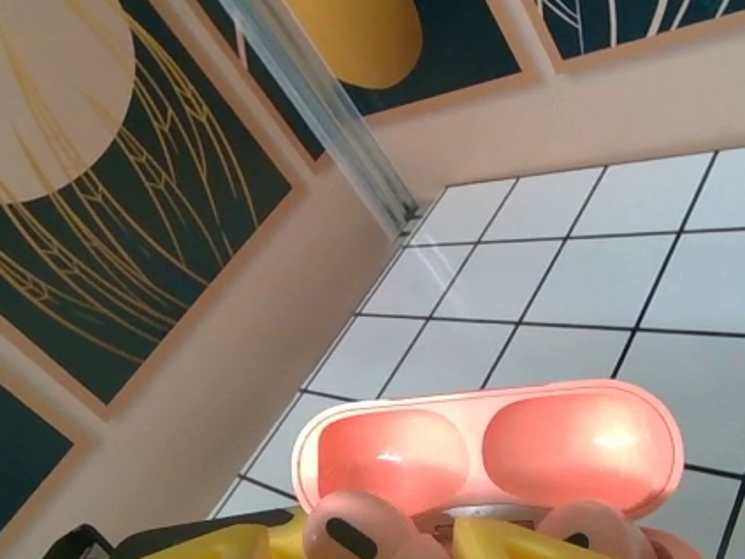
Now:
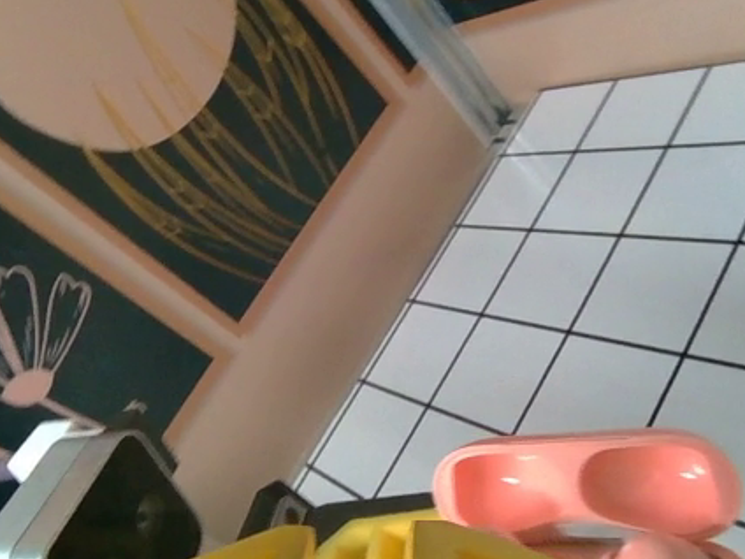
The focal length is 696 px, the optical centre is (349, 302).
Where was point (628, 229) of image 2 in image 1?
[526, 317]
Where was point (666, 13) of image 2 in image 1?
[564, 111]
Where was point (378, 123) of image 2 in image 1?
[280, 207]
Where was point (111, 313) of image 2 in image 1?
out of view
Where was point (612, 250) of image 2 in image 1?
[510, 337]
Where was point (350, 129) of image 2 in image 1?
[250, 209]
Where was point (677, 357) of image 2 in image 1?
hidden
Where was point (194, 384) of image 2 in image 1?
[46, 472]
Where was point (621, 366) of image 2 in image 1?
hidden
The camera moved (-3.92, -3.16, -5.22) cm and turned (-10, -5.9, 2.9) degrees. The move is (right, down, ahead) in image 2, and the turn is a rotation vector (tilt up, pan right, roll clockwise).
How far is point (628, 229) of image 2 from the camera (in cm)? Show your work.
Match in image 1: (526, 317)
Lens distortion: small
With the camera's turn undone = (526, 317) rotated by (10, 5.9, -2.9) degrees = (605, 182)
Disparity in y = 182 − 229 = -47 px
Pixels from centre = 182 − 302 = -120 px
Depth = (focal length × move down − pixels from centre × move ahead) ÷ disparity = (696 × (-3.16) − (-120) × (-5.22)) ÷ (-47) = (-2199.36 − 626.4) ÷ (-47) = -2825.76 ÷ (-47) = 60.1 cm
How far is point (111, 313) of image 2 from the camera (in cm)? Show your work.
Match in image 1: out of view, so can't triangulate
Depth by eye ≈ 64.4 cm
